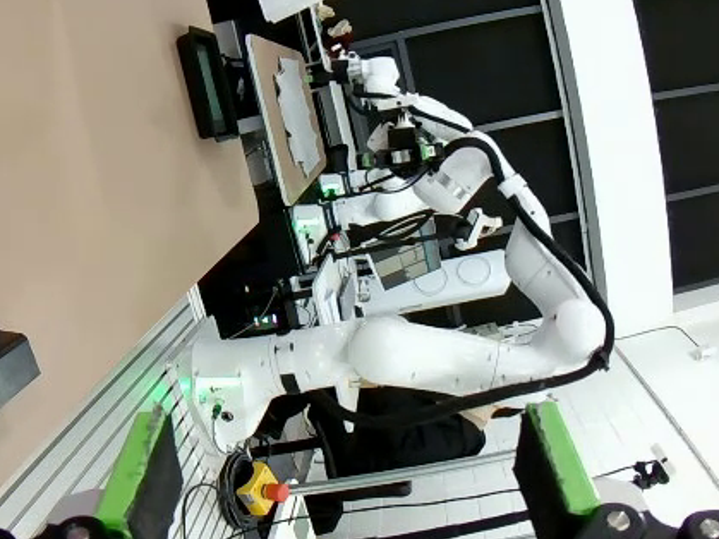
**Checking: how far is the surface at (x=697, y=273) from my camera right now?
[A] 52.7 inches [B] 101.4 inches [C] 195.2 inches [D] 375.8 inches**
C

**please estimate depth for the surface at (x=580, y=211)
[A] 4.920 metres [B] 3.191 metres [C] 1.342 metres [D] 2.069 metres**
A

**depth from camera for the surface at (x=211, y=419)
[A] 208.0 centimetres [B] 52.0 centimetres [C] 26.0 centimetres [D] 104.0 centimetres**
D

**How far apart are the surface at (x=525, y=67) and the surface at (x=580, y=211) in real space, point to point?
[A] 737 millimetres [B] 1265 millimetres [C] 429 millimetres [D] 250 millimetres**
B

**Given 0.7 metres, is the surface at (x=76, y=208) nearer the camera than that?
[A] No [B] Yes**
B

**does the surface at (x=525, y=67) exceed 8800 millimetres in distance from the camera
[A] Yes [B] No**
B

